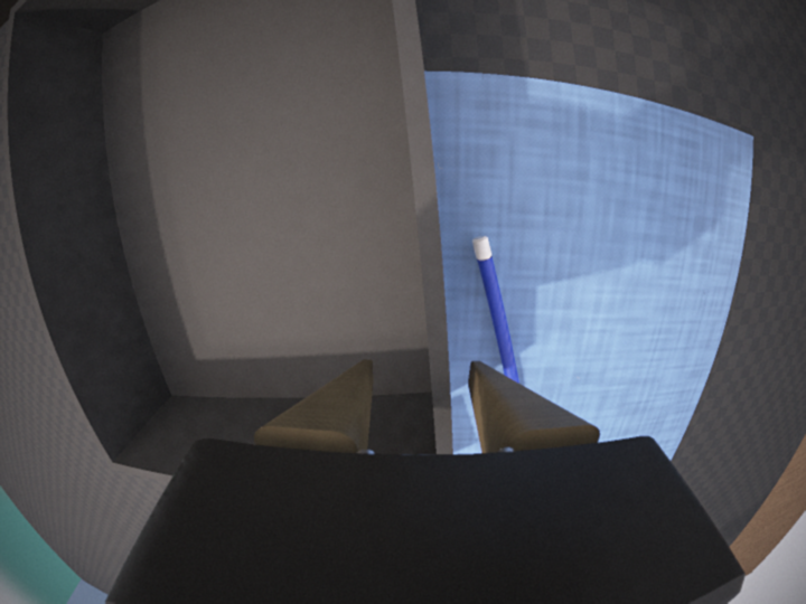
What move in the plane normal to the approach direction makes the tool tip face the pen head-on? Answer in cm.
Just 4.0 cm right and 1.1 cm up.
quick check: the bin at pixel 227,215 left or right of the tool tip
Left, that's it.
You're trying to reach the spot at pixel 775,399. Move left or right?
It's right for the spot at pixel 775,399.
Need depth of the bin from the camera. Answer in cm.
I'd say 17.5 cm.
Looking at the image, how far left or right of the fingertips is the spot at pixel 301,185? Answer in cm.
Roughly 5.7 cm left for the spot at pixel 301,185.
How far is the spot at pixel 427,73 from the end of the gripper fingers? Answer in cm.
That's about 13.8 cm.
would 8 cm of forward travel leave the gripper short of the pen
Nope.
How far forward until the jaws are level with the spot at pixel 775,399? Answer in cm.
3.6 cm along the approach axis.
